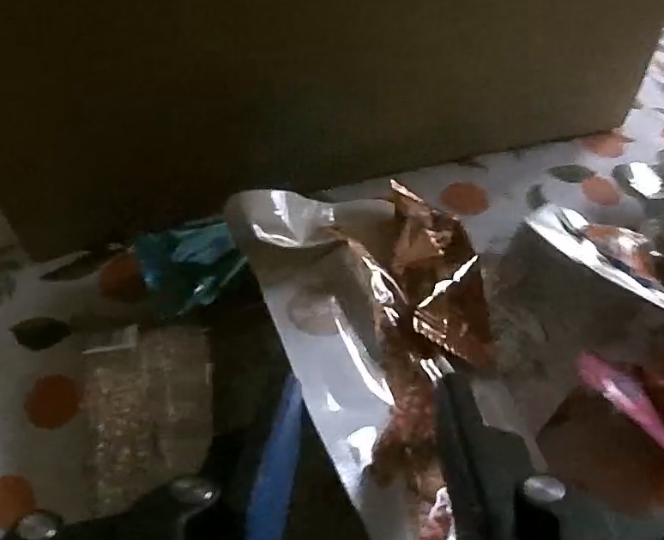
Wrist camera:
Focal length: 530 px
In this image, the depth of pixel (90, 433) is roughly 0.136m.
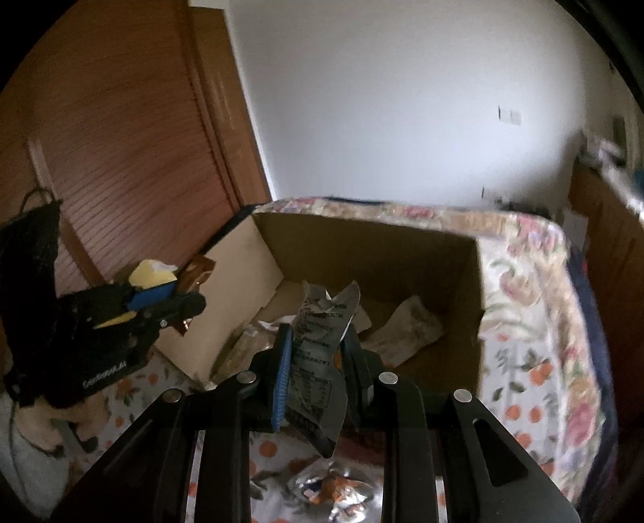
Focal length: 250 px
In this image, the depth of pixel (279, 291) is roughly 0.399m.
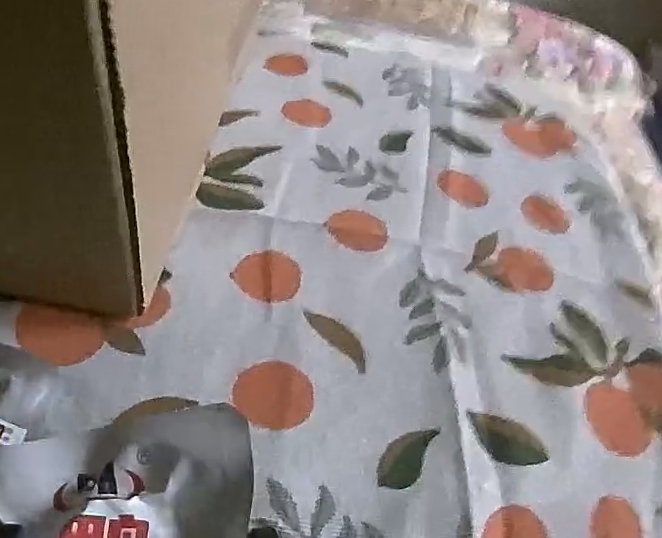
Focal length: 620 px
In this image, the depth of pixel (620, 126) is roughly 0.867m.
